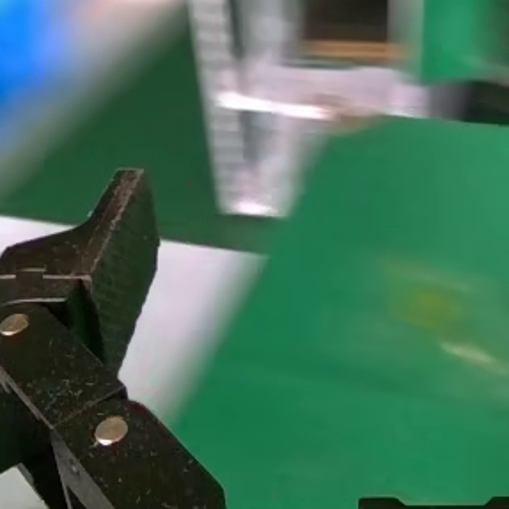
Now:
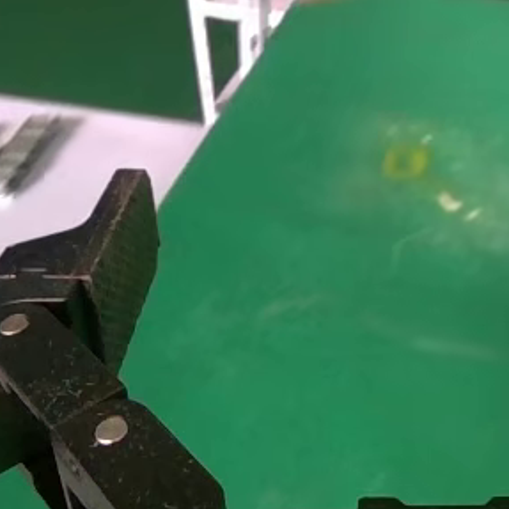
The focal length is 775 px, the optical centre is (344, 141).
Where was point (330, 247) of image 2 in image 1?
[365, 403]
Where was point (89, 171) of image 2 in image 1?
hidden
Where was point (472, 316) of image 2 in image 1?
[503, 477]
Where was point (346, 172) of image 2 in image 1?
[378, 320]
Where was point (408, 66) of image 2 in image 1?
[433, 201]
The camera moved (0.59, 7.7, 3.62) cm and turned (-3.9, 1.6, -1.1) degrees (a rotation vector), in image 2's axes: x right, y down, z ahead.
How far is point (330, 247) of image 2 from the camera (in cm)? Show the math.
Match in image 1: (365, 403)
Lens distortion: small
Without the rotation = (365, 403) rotated by (3.9, -1.6, 1.1) degrees = (339, 346)
Shift in y = 346 - 247 = 99 px
Pixels from centre = 346 - 141 = 205 px
Depth = (focal length * move down - pixels from centre * move ahead) / shift = (775 * 7.7 - 205 * 3.62) / 99 = (5967.5 - 742.1) / 99 = 5225.4 / 99 = 52.8 cm
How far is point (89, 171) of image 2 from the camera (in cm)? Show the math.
Match in image 1: hidden, so can't triangulate
Depth by eye ≈ 71.9 cm
